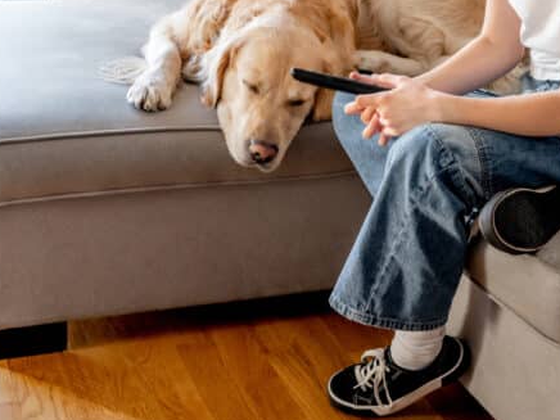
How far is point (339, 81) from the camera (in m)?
1.922
